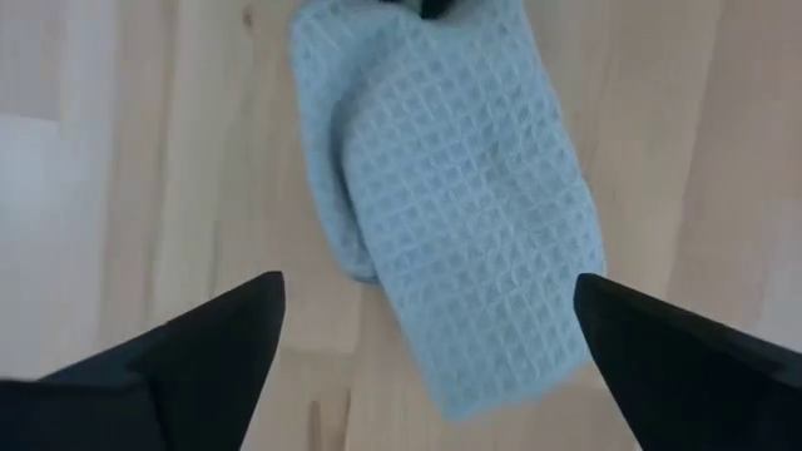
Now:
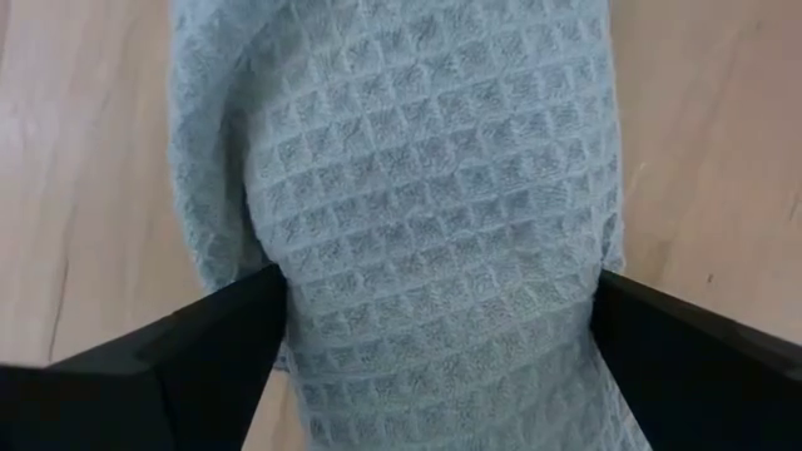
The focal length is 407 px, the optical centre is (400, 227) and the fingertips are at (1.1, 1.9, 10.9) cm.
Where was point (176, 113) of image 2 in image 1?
[308, 136]
